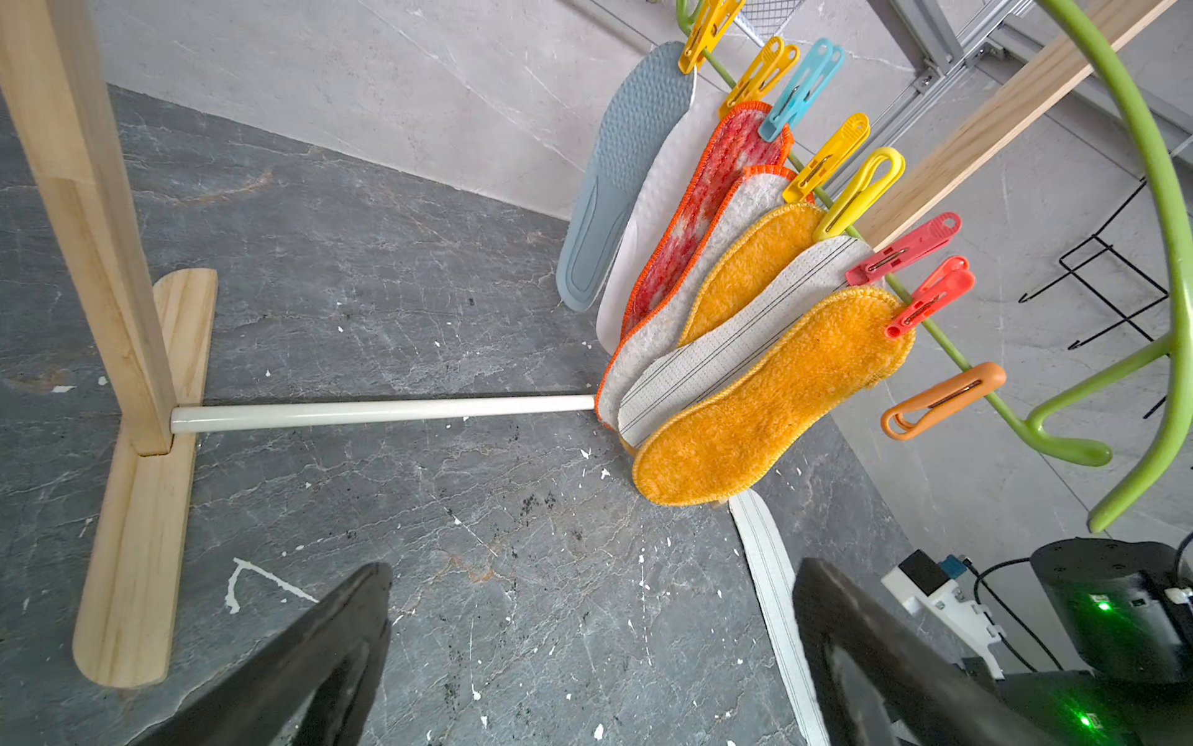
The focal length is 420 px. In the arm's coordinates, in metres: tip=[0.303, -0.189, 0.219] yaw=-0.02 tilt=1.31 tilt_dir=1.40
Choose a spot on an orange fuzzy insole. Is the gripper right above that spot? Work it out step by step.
Orange fuzzy insole: at (777, 239)
Going straight down, the gripper lands at: (403, 716)
Gap right in the image ≈ 0.121 m
Gap up in the image ≈ 0.212 m
Image right, in the arm's axes = (cos(yaw), sin(yaw)) = (cos(-0.02), sin(-0.02)) = (1.000, -0.020)
Image up, in the arm's axes = (-sin(yaw), cos(yaw)) = (0.020, 1.000)
Move = gap right · image right + gap up · image up = 0.121 · (1.000, -0.020) + 0.212 · (0.020, 1.000) = (0.125, 0.210) m
New position = tip + move = (0.303, -0.189) + (0.125, 0.210) = (0.428, 0.021) m
Distance to move = √(0.125² + 0.210²) = 0.244 m
Lined up (within 0.02 m)? 0.244 ≥ 0.02, so no
